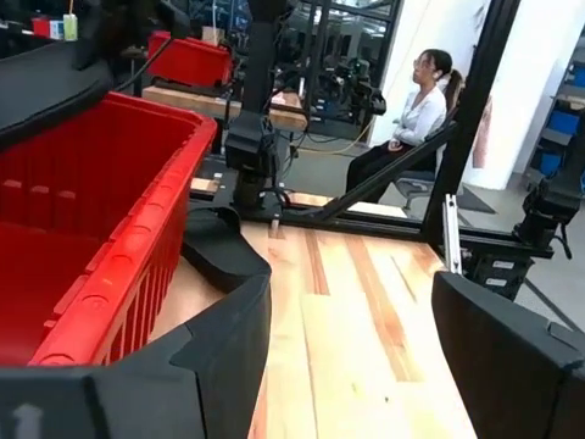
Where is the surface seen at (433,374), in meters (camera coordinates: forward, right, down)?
(0.447, 0.165, 0.182)

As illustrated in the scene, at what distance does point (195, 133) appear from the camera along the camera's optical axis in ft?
1.477

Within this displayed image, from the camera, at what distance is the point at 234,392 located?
7.5 cm

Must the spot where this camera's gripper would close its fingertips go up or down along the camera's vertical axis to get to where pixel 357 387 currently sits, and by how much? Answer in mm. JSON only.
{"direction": "down", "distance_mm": 159}

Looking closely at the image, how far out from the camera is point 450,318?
0.091 meters

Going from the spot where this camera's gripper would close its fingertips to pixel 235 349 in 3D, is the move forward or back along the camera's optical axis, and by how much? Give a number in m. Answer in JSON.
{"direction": "back", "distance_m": 0.034}

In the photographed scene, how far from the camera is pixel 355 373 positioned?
43.1cm

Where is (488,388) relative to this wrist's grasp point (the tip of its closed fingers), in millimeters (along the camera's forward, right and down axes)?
(-33, 21, 14)

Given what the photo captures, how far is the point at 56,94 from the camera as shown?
0.376 metres

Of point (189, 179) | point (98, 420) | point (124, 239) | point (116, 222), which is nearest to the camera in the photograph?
point (98, 420)

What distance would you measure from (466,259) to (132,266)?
0.799 meters

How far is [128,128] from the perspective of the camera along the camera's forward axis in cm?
51.9

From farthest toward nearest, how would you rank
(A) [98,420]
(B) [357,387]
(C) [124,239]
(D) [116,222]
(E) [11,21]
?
(E) [11,21]
(D) [116,222]
(B) [357,387]
(C) [124,239]
(A) [98,420]

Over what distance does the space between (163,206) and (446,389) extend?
36.7 cm

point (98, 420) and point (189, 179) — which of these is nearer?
point (98, 420)

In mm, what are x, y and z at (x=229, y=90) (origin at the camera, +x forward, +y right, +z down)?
(2288, -354, -734)

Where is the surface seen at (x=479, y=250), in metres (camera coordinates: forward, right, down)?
(0.828, 0.407, 0.068)

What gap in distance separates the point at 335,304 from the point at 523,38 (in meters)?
5.008

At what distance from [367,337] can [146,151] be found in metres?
0.373

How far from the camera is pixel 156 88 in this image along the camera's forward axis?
7.240ft

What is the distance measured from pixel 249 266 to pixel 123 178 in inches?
8.05

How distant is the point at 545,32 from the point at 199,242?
5.208 metres

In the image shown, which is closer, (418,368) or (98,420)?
(98,420)

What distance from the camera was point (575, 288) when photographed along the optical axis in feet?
9.592

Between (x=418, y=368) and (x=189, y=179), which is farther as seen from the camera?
(x=418, y=368)

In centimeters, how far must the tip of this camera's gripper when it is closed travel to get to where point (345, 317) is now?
43.7

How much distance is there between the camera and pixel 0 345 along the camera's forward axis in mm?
382
